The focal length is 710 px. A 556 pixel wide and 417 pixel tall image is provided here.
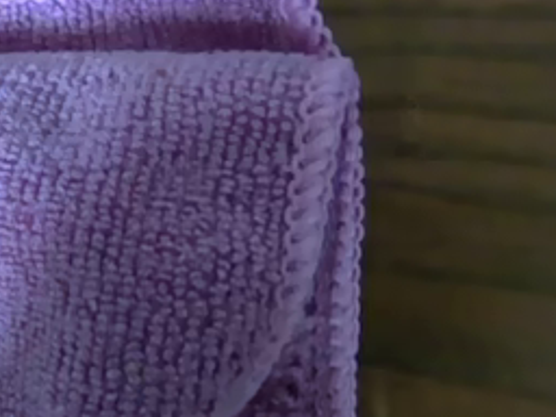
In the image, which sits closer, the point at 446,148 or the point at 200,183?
the point at 200,183

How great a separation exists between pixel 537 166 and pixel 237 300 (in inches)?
1.97

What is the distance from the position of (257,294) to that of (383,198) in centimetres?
3.5

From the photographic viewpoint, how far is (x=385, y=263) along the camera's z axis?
0.11m

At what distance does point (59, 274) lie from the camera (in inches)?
3.26

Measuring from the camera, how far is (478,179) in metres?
0.11

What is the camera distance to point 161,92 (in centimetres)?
8.6

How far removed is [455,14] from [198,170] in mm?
47

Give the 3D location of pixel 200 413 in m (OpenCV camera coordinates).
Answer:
(-0.009, 0.023, 0.078)

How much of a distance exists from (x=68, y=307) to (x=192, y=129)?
0.03 m

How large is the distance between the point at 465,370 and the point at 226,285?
4.5 cm

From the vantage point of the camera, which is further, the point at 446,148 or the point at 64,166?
the point at 446,148

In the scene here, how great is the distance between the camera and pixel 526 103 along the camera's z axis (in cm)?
10.6

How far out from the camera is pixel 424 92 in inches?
4.22

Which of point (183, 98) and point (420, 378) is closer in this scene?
point (183, 98)

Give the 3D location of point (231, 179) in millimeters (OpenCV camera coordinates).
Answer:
(-6, -3, 82)

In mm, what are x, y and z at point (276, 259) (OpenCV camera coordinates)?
(0, 6, 81)

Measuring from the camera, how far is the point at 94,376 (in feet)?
0.26

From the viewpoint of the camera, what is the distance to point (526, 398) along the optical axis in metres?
0.11

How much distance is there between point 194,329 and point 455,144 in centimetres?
4.9

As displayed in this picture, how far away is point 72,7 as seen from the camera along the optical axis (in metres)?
0.10
